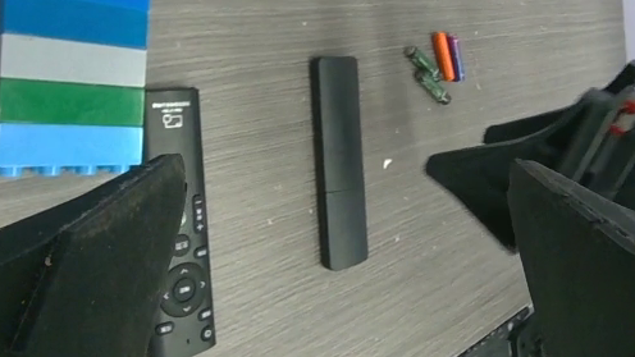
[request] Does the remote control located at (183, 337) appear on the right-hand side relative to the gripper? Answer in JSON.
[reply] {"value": false}
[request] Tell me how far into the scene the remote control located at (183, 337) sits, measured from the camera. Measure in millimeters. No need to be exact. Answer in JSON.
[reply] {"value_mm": 307}
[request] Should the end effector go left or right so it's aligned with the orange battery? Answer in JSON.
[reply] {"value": "right"}
